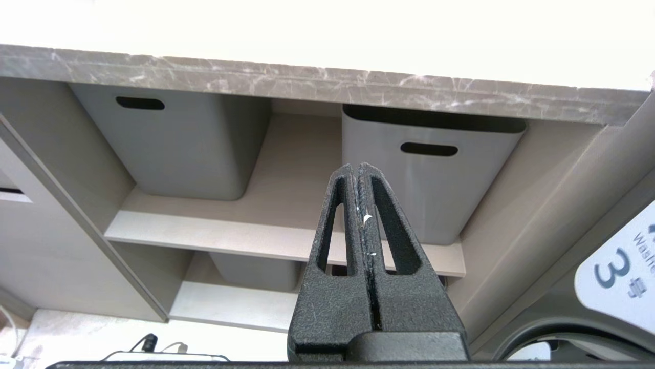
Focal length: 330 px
how far is the spot at (629, 325) from the grey tubs near (430, 174) in real life -> Roughly 26.8 centimetres in a straight line.
I'm trying to figure out how much farther back the grey tubs near (430, 174) is than the spot at (630, 249). Any idea? -> It's 21.4 centimetres deeper.
depth of the spot at (629, 325) -> The spot at (629, 325) sits about 26.3 centimetres away.
From this vantage point, how far off is the spot at (351, 84)? -> The spot at (351, 84) sits about 29.3 centimetres away.
Distance of the spot at (247, 134) from the lens? -> Somewhere near 67.9 centimetres.
Need depth of the spot at (363, 141) from the camera. -> The spot at (363, 141) sits about 45.0 centimetres away.
How far off is the spot at (630, 249) from the spot at (26, 58)? -> It comes to 56.0 centimetres.
